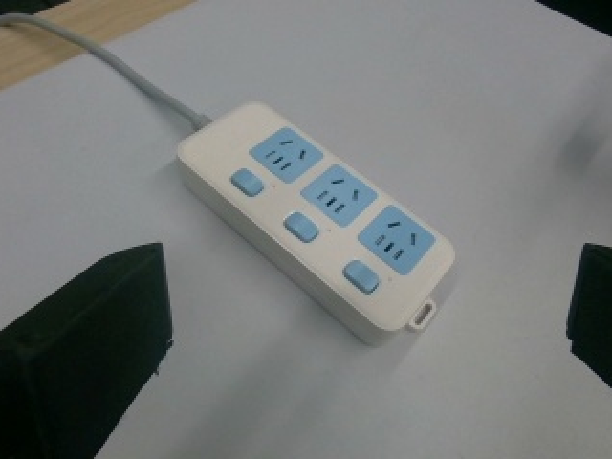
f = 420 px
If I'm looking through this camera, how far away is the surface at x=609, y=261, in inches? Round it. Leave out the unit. 3
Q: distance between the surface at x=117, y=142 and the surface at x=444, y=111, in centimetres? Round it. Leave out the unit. 25
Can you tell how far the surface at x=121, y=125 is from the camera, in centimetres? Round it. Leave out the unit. 29
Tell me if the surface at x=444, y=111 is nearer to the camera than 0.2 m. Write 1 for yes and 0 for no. 0
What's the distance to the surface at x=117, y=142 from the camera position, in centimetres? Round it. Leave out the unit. 28
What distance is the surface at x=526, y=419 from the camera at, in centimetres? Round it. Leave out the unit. 21
